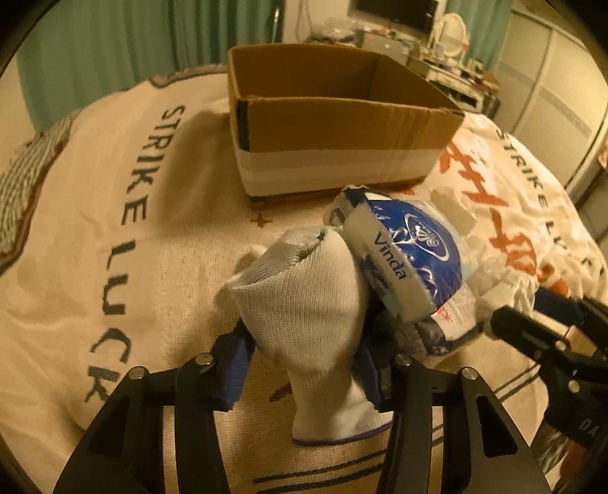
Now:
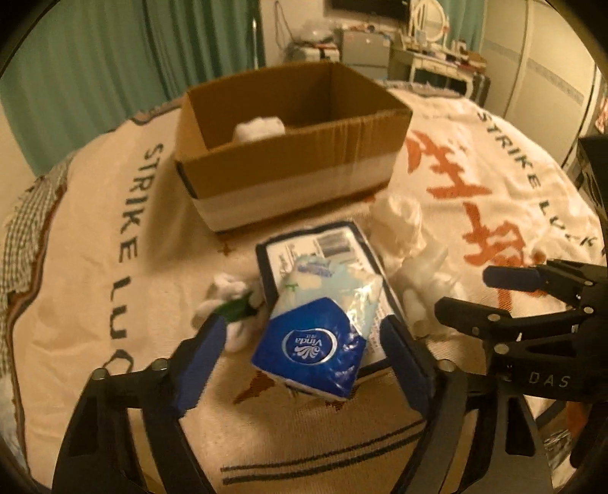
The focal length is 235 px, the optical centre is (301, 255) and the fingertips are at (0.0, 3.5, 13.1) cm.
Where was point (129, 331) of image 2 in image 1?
[128, 306]
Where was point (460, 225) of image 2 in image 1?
[487, 229]
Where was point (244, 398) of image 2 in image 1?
[283, 394]
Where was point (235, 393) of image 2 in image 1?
[271, 389]
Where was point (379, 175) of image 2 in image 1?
[423, 169]
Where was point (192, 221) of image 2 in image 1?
[219, 186]
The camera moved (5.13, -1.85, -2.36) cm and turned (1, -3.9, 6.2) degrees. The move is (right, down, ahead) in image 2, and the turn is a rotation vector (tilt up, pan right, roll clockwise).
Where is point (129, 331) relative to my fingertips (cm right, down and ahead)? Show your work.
Match in image 1: (128, 306)
Lens distortion: too large to triangulate
Estimated depth ≈ 19.1 cm
Right of the camera ≈ -18.3 cm
Down from the camera ≈ 8.1 cm
From the fingertips = (right, down, depth) - fingertips = (-18.3, 8.1, 19.1) - (0.0, 3.5, 13.1) = (-18.3, 4.6, 6.0) cm
Between the fingers? no
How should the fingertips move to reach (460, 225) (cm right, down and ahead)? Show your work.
Match in image 1: (487, 229)
Lens distortion: too large to triangulate
Estimated depth ≈ 22.7 cm
Right of the camera ≈ 18.6 cm
Down from the camera ≈ -3.5 cm
From the fingertips = (right, down, depth) - fingertips = (18.6, -3.5, 22.7) - (0.0, 3.5, 13.1) = (18.6, -7.0, 9.6) cm
Between the fingers? no
